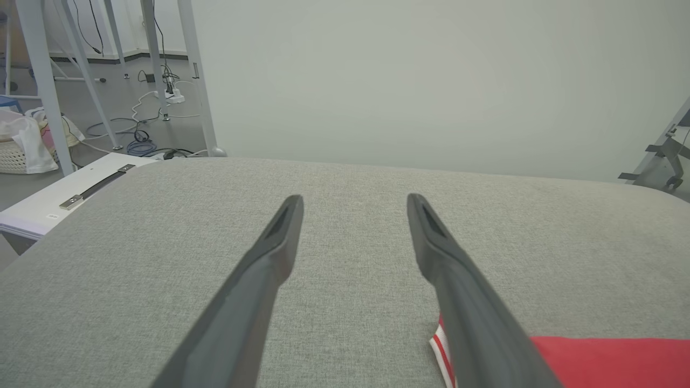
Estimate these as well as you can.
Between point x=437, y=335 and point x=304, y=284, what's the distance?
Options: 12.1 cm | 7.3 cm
12.1 cm
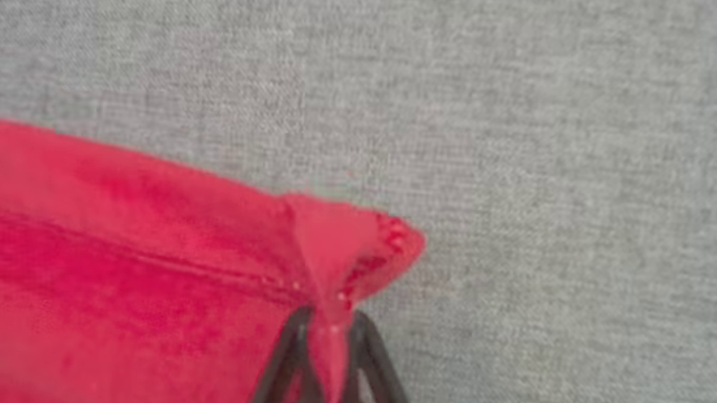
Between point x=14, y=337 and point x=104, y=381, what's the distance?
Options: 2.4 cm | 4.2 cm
2.4 cm
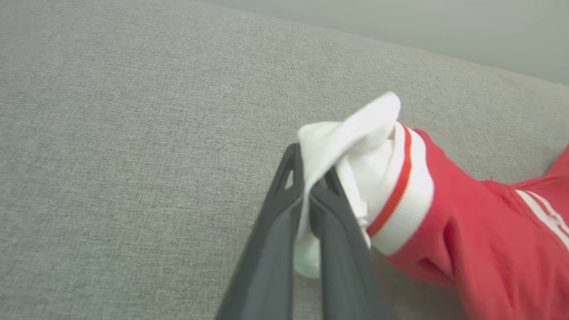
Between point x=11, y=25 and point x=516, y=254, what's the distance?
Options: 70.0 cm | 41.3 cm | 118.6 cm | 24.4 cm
41.3 cm
